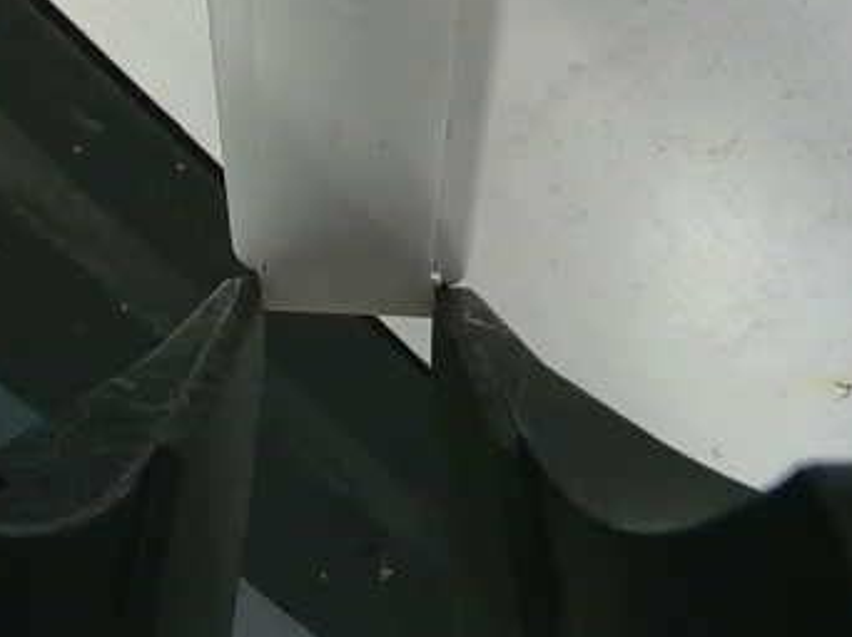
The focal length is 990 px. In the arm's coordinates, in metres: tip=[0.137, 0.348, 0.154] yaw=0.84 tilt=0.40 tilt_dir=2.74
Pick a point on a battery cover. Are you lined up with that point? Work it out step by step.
Battery cover: at (347, 93)
Spot straight below the gripper: (351, 271)
Gap right in the image: about 0.000 m
Gap up in the image: about 0.034 m
Image right, in the arm's axes = (cos(yaw), sin(yaw)) = (cos(0.84), sin(0.84)) = (0.667, 0.745)
Image up, in the arm's axes = (-sin(yaw), cos(yaw)) = (-0.745, 0.667)
Move = gap right * image right + gap up * image up = 0.000 * (0.667, 0.745) + 0.034 * (-0.745, 0.667) = (-0.025, 0.023) m
New position = tip + move = (0.137, 0.348) + (-0.025, 0.023) = (0.112, 0.371) m
Length of the move = sqrt((-0.025)^2 + 0.023^2) = 0.034 m
Lined up (within 0.02 m)? 0.034 >= 0.02, so no
